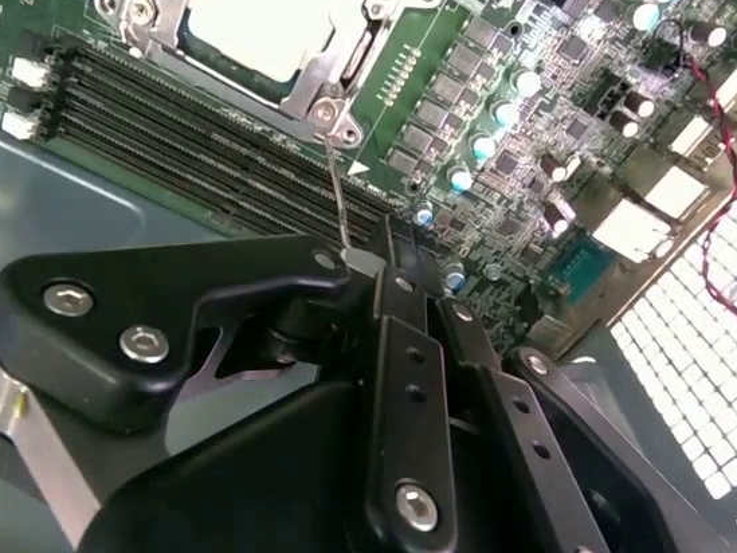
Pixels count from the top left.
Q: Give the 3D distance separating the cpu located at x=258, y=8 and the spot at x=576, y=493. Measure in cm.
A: Close to 16.7 centimetres.
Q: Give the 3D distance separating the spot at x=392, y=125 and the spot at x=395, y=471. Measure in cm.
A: Close to 15.7 centimetres.
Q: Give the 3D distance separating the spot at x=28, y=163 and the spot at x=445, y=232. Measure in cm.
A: Close to 16.4 centimetres.
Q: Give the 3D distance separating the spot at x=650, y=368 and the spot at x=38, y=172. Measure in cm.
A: Close to 23.1 centimetres.
